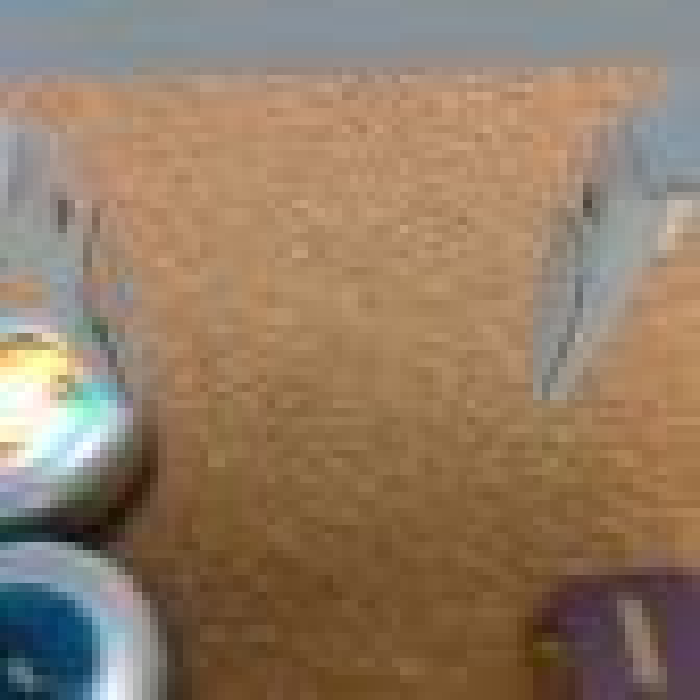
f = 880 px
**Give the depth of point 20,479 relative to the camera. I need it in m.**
0.221 metres.

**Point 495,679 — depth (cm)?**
23.1 centimetres.

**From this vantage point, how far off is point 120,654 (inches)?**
7.7 inches.

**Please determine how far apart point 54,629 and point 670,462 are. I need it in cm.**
17.8 centimetres.

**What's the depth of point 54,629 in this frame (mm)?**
196 millimetres.

